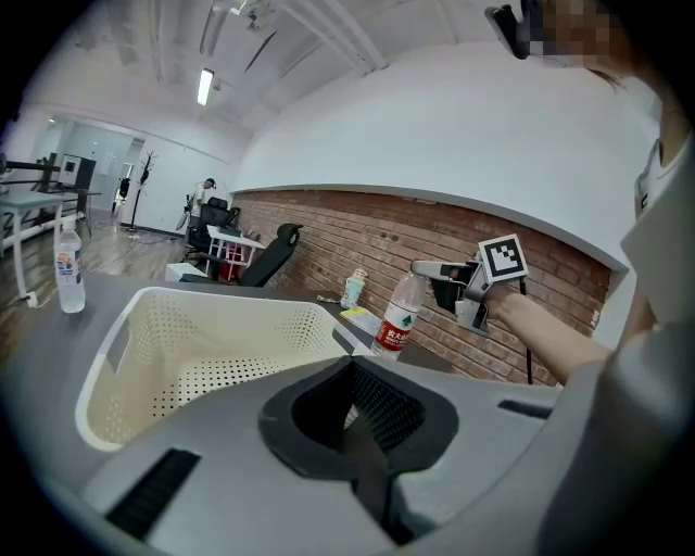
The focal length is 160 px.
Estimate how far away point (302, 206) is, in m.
1.421
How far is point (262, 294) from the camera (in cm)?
63.6
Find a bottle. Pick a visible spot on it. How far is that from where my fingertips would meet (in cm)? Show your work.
Where the fingertips would meet: at (360, 351), depth: about 11.0 cm
Bottle: at (399, 318), depth: about 31.3 cm
Ahead = object depth - fingertip depth = 31.3 - 11.0 = 20.3 cm
Right of the fingertips: about 9.1 cm
Down from the fingertips: about 3.1 cm
Straight-line distance = sqrt(ahead^2 + right^2 + down^2) = sqrt(20.3^2 + 9.1^2 + 3.1^2) = 22.5 cm
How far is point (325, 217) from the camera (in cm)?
121.4
